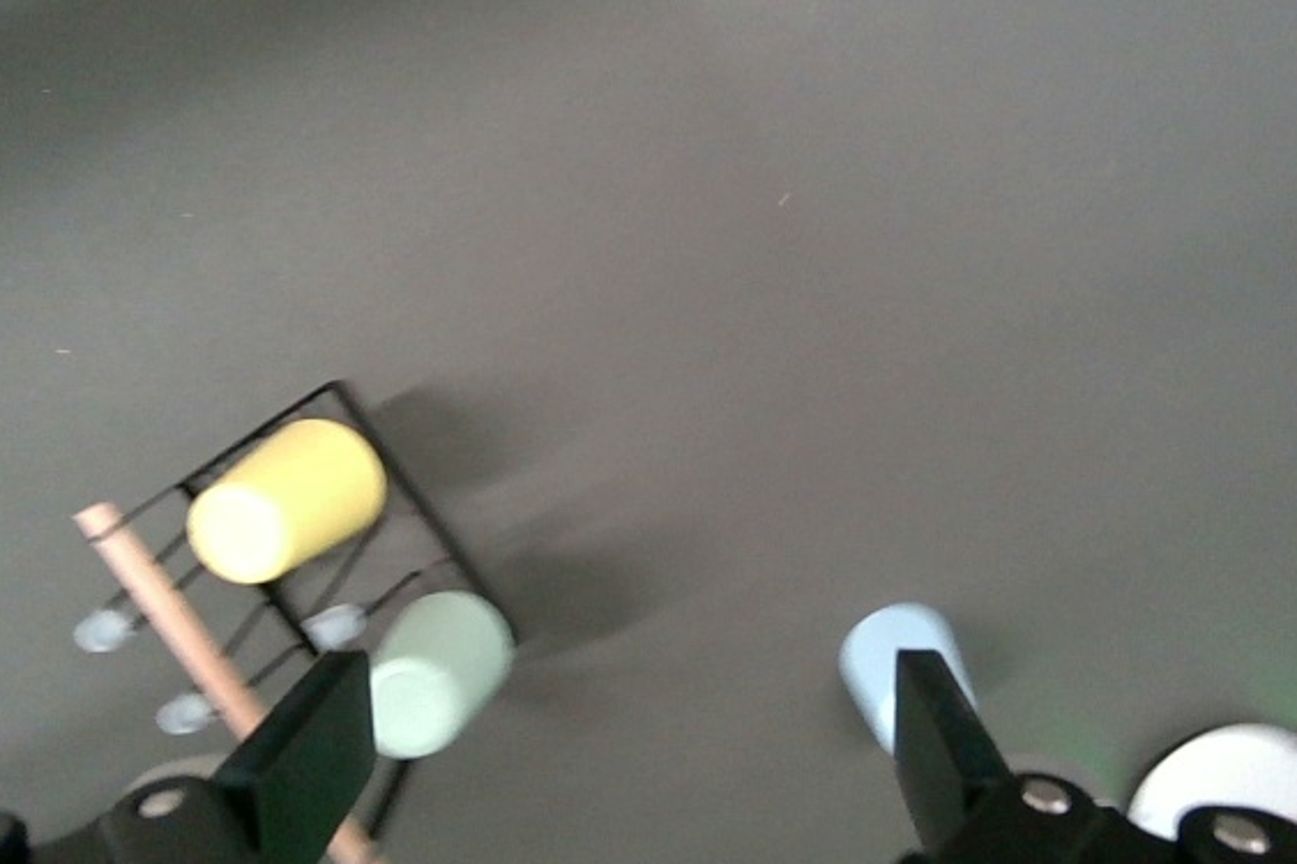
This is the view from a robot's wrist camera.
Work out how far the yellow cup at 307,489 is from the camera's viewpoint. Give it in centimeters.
48.0 cm.
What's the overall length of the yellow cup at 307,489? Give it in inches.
4.3 in.
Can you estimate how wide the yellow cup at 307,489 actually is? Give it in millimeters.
67 mm.
